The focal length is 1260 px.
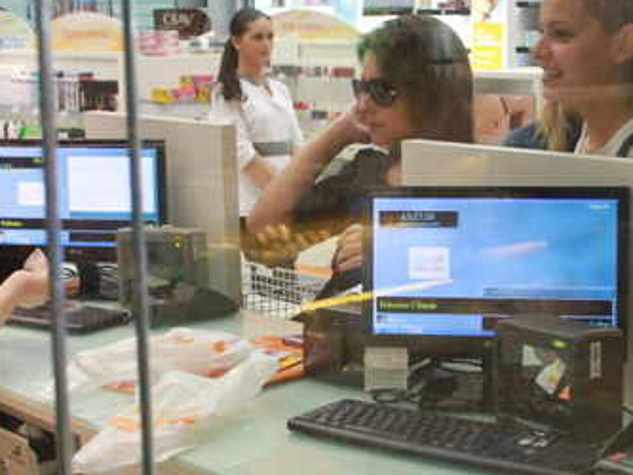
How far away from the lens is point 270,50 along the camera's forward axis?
5.27 meters

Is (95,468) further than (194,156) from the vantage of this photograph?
No

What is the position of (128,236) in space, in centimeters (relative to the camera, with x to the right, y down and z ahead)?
(-25, 0, 171)

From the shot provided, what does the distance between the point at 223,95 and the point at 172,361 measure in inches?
98.9

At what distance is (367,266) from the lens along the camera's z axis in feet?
7.40

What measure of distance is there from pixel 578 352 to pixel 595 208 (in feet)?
0.98

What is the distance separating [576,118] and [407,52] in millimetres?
500

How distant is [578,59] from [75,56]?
3.68 feet

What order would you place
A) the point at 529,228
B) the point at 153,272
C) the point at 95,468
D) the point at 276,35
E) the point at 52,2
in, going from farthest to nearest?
the point at 276,35 → the point at 153,272 → the point at 529,228 → the point at 95,468 → the point at 52,2

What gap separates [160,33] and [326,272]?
3.19 meters

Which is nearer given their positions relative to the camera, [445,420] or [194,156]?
[445,420]

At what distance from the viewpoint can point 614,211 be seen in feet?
6.84

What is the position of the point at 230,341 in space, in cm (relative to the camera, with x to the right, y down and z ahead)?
(-16, 19, 235)

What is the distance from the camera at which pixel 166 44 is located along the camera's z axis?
5.89m

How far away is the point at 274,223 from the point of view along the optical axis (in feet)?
9.97

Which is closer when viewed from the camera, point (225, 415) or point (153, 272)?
point (225, 415)

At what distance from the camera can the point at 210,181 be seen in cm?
299

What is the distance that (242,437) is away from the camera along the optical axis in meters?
2.04

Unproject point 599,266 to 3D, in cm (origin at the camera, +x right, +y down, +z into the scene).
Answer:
(48, 5, 211)

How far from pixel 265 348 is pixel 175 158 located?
2.34ft

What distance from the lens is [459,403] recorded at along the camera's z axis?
2.13 meters

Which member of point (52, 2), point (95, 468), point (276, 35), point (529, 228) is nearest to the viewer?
point (52, 2)

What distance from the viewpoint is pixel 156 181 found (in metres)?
3.00
